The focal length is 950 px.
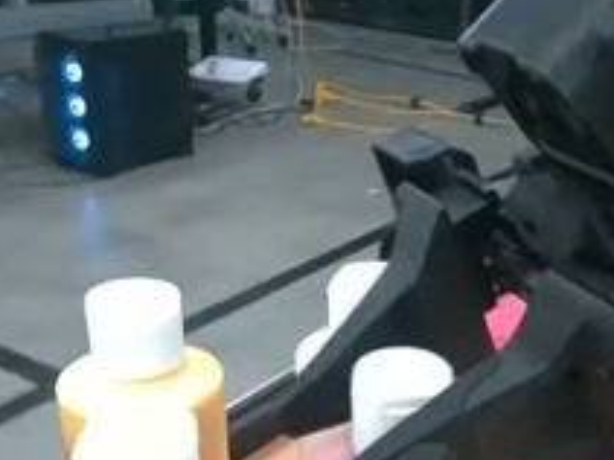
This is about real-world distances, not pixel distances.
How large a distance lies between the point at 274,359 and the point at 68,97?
1.692m

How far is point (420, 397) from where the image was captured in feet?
0.795

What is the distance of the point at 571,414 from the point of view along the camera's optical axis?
0.754 ft

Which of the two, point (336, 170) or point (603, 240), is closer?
point (603, 240)

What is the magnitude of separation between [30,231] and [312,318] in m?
1.092

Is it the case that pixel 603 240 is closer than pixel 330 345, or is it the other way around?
pixel 603 240

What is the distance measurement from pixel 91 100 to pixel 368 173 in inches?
40.31

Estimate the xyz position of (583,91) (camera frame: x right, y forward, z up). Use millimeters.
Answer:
(65, 218, 33)

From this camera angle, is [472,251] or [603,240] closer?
[603,240]

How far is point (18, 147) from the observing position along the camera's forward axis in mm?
4138

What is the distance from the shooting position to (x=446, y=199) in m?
0.288

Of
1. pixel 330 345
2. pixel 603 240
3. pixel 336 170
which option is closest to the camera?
pixel 603 240

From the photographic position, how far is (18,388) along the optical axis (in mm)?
2353

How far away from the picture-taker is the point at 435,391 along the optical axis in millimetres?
243

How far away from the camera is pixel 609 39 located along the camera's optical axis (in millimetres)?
214

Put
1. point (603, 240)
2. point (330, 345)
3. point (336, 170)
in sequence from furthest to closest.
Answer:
point (336, 170) > point (330, 345) > point (603, 240)

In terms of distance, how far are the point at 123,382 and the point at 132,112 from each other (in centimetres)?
361.1

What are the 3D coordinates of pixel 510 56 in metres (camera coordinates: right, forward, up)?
(0.049, 0.229, 0.042)

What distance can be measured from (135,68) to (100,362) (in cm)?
358.9

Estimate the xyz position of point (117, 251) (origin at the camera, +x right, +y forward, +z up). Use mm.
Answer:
(-552, 3137, -75)

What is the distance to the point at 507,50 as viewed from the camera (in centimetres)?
23.0

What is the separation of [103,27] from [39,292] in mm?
1416

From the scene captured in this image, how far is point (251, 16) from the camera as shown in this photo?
18.012 ft
